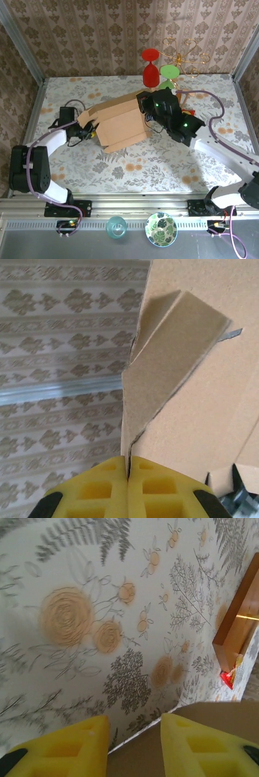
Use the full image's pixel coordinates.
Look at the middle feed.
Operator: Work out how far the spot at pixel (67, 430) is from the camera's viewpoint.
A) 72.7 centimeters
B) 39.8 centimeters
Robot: A
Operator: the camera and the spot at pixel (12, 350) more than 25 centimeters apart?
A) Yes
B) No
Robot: A
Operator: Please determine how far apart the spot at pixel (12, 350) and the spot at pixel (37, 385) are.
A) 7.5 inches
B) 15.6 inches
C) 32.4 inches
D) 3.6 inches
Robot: A
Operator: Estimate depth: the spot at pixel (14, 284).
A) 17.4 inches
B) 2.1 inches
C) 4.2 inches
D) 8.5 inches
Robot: A
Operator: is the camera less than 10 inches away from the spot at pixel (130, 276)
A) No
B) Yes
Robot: A
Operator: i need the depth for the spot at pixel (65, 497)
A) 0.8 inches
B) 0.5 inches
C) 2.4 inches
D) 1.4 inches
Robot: C
